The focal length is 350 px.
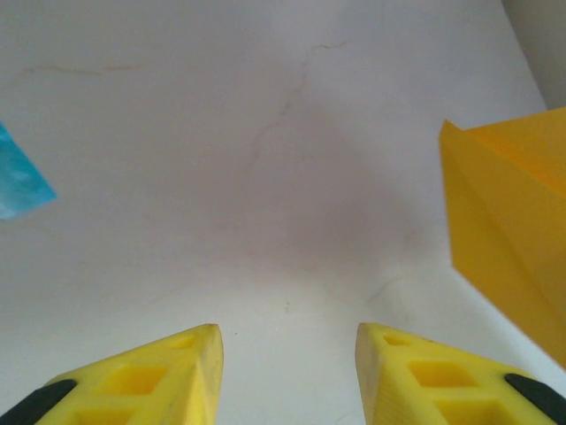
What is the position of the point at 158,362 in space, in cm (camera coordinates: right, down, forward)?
(-2.6, 3.1, 7.1)

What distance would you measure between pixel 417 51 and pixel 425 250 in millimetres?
262

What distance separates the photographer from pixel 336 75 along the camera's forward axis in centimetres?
35.0

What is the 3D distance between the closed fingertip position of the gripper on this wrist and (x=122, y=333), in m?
0.146

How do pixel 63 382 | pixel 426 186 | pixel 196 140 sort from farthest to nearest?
pixel 426 186 → pixel 196 140 → pixel 63 382

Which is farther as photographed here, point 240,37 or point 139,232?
point 240,37

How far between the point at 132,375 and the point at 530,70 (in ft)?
2.416

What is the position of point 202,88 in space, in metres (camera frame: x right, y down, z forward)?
(-0.064, -0.098, 0.273)

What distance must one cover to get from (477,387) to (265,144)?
0.803ft

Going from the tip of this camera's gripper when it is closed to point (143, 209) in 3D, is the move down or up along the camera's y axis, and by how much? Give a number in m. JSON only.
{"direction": "up", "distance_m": 0.037}

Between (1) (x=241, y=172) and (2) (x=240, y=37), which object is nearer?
(1) (x=241, y=172)

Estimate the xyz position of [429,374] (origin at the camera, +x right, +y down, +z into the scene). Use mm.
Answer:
(30, 34, 71)

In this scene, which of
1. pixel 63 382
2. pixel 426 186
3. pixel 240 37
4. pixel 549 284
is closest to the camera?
pixel 63 382

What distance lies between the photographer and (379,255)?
0.305 m

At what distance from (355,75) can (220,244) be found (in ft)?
0.779

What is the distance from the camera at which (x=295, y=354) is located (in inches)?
9.58

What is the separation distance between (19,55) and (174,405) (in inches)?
10.04

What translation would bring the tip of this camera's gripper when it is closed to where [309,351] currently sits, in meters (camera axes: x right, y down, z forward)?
(0.017, 0.065, 0.155)

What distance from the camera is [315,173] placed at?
0.983 ft

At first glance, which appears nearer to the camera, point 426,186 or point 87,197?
point 87,197

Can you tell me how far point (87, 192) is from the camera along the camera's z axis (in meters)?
0.213

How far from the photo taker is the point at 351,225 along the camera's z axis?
30.1cm

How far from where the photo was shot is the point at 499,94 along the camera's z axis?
506 mm

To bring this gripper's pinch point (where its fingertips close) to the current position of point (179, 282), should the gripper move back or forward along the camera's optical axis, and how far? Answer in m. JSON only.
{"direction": "forward", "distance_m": 0.129}

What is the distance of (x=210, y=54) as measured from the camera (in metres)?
0.286

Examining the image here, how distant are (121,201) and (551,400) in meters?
0.223

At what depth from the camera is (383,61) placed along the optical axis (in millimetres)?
395
